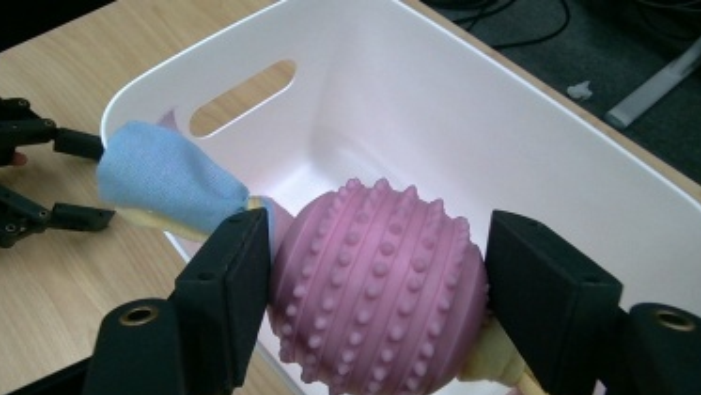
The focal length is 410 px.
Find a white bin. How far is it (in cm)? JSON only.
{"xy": [399, 108], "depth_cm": 29.4}
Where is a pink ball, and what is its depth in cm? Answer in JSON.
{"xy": [380, 275], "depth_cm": 8.8}
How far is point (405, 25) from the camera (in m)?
0.24
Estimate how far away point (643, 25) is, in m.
1.46
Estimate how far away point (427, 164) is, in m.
0.31
